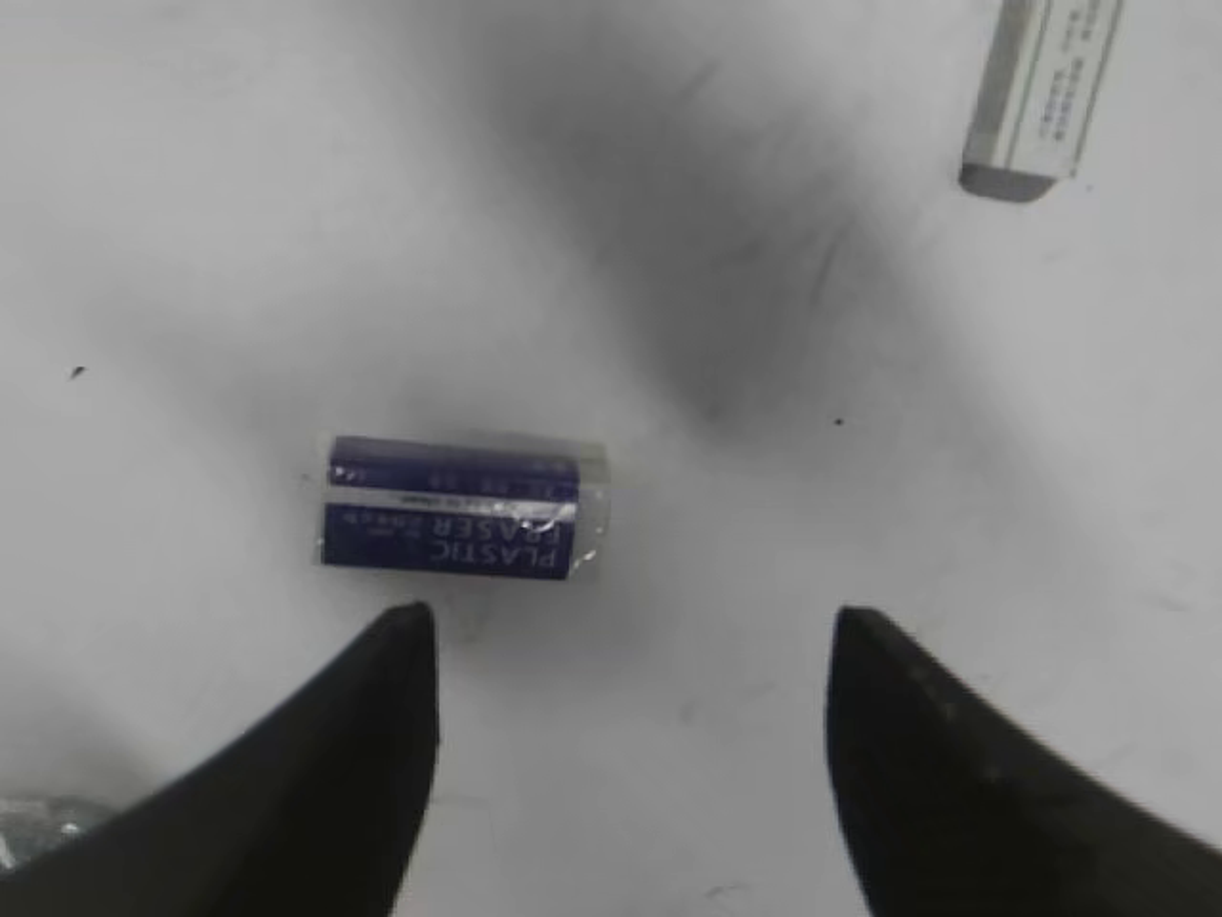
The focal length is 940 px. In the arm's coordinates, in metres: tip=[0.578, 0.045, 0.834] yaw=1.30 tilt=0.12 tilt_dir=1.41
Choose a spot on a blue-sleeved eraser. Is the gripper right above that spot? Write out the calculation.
Blue-sleeved eraser: at (455, 509)
Where the gripper would land: (590, 493)
Offset right in the image: about -0.024 m
Offset up in the image: about 0.001 m
Image right, in the arm's axes = (cos(yaw), sin(yaw)) = (cos(1.30), sin(1.30)) = (0.267, 0.964)
Image up, in the arm's axes = (-sin(yaw), cos(yaw)) = (-0.964, 0.267)
Move = offset right * image right + offset up * image up = -0.024 * (0.267, 0.964) + 0.001 * (-0.964, 0.267) = (-0.007, -0.023) m
Goal = tip + move = (0.578, 0.045) + (-0.007, -0.023) = (0.571, 0.022) m
Length of the move = sqrt((-0.007)^2 + (-0.023)^2) = 0.024 m
Lined up (within 0.02 m)? 0.024 >= 0.02, so no
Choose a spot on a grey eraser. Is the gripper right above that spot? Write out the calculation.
Grey eraser: at (1041, 96)
Where the gripper would land: (590, 493)
Offset right in the image: about 0.073 m
Offset up in the image: about 0.068 m
Image right, in the arm's axes = (cos(yaw), sin(yaw)) = (cos(1.30), sin(1.30)) = (0.267, 0.964)
Image up, in the arm's axes = (-sin(yaw), cos(yaw)) = (-0.964, 0.267)
Move = offset right * image right + offset up * image up = 0.073 * (0.267, 0.964) + 0.068 * (-0.964, 0.267) = (-0.046, 0.089) m
Goal = tip + move = (0.578, 0.045) + (-0.046, 0.089) = (0.532, 0.134) m
Length of the move = sqrt((-0.046)^2 + 0.089^2) = 0.100 m
Lined up (within 0.02 m)? 0.100 >= 0.02, so no
